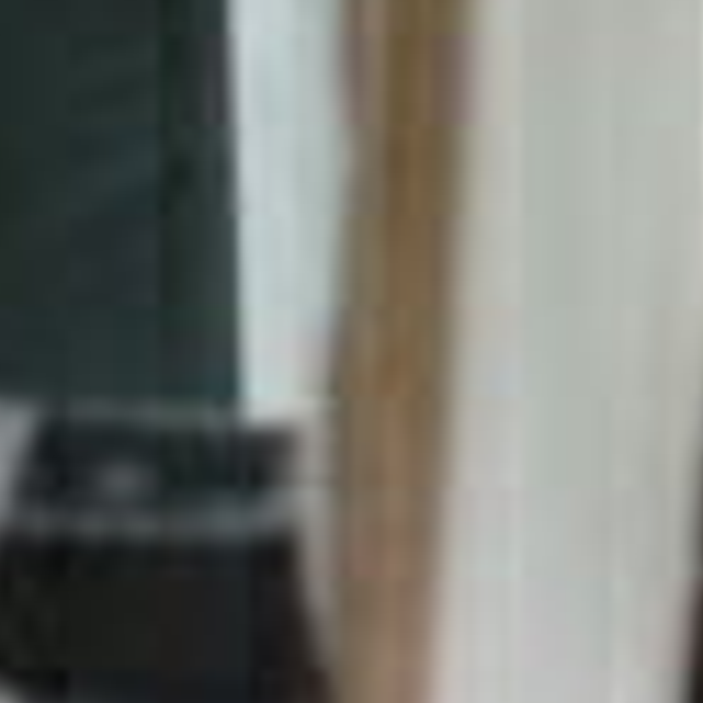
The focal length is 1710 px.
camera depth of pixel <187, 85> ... 60.1 cm.
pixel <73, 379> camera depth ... 68.8 cm.
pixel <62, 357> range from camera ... 68.5 cm.
